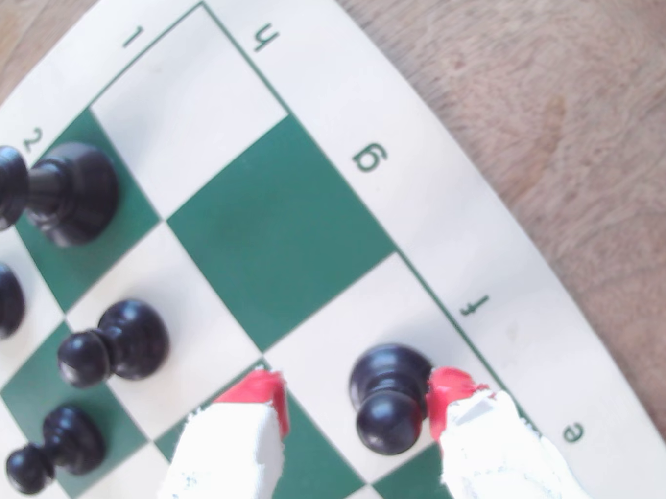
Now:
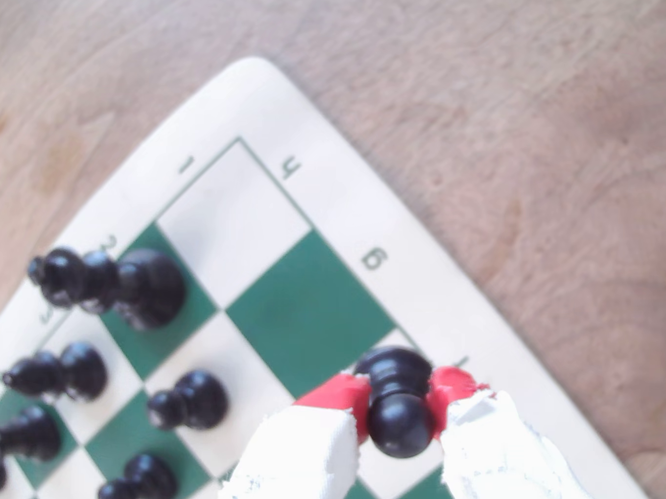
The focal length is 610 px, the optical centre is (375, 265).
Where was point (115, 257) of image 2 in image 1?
[37, 154]
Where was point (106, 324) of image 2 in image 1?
[24, 239]
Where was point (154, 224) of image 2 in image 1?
[87, 112]
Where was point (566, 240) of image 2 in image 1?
[620, 154]
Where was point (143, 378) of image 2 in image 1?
[65, 309]
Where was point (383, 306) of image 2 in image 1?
[378, 221]
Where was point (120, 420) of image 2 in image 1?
[39, 362]
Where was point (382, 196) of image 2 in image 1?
[384, 76]
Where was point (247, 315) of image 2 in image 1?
[196, 227]
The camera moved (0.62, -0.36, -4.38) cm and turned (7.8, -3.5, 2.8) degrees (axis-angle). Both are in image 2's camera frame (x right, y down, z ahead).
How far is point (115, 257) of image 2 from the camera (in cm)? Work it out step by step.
Match in image 1: (37, 154)
Lens distortion: too large to triangulate
Estimated depth ≈ 18.1 cm
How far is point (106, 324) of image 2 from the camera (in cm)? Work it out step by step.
Match in image 1: (24, 239)
Lens distortion: too large to triangulate
Estimated depth ≈ 17.9 cm
